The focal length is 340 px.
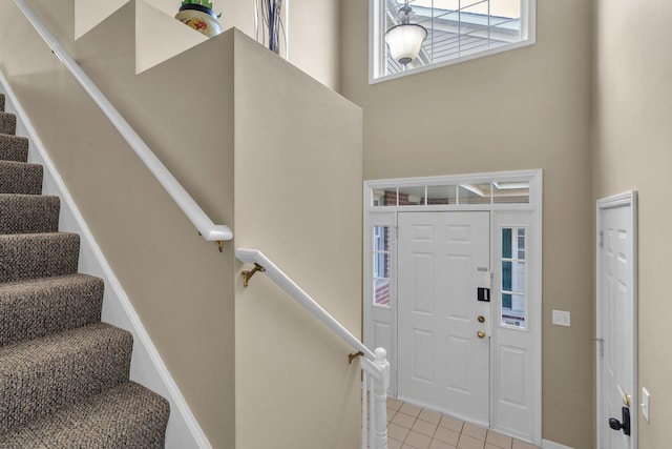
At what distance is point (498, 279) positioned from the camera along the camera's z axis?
2.94 meters

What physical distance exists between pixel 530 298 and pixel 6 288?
10.4 feet

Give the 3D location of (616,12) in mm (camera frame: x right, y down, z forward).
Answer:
(1520, -1148, 1862)

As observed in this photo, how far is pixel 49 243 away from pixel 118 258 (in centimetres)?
32

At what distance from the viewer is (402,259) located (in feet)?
11.1

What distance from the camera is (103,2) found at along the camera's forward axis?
1.64 metres

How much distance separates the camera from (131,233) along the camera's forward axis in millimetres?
1320

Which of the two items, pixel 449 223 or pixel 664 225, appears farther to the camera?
pixel 449 223

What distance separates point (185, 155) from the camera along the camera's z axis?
1139mm

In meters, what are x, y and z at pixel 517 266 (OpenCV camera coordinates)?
(1.51, 0.35, 2.87)

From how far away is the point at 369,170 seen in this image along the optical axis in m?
3.52

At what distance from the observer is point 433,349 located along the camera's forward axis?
3.22 m

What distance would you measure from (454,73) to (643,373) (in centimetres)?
258

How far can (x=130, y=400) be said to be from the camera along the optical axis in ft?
3.77

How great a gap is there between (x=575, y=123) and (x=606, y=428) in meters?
2.13

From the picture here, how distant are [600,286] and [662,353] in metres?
1.27

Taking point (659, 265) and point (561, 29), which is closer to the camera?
point (659, 265)

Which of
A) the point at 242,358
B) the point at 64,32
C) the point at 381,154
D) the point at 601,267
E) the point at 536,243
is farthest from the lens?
the point at 381,154

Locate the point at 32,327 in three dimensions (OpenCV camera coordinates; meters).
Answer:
(-1.06, 0.36, 1.20)

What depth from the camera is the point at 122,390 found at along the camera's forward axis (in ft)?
3.95

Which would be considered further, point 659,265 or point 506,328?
point 506,328

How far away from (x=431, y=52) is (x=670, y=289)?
289cm

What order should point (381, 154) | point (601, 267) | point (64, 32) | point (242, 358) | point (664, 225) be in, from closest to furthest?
point (242, 358) → point (664, 225) → point (64, 32) → point (601, 267) → point (381, 154)
